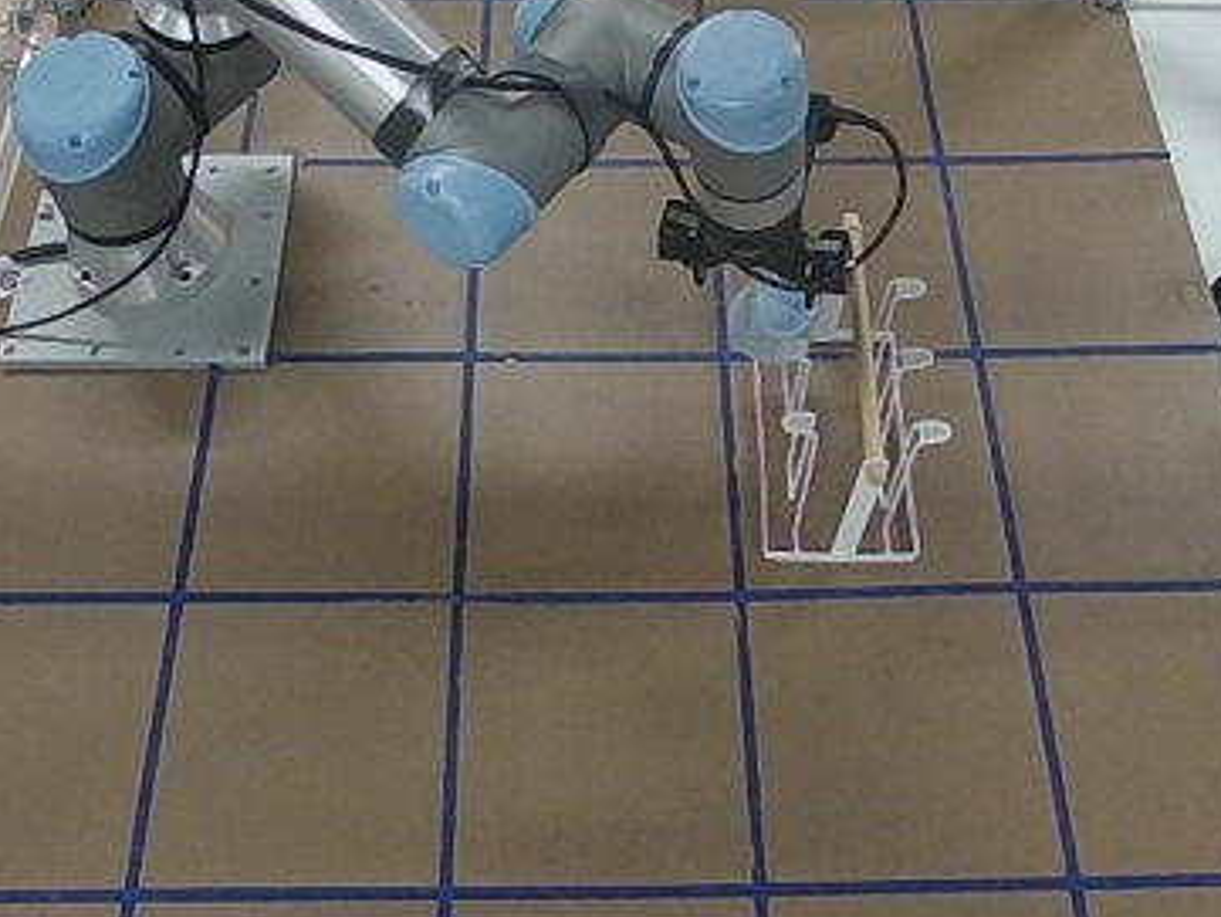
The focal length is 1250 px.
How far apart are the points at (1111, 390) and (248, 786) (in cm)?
83.2
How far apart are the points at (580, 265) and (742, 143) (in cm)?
49.6
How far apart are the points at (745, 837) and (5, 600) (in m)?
0.647
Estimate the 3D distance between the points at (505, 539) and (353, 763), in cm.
22.4
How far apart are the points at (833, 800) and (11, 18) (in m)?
2.355
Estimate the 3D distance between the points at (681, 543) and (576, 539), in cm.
9.1
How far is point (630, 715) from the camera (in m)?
1.011
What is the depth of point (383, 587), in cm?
106.6
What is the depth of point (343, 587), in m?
1.065
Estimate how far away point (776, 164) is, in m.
0.779
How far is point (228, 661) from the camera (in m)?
1.036
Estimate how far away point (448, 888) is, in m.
0.947
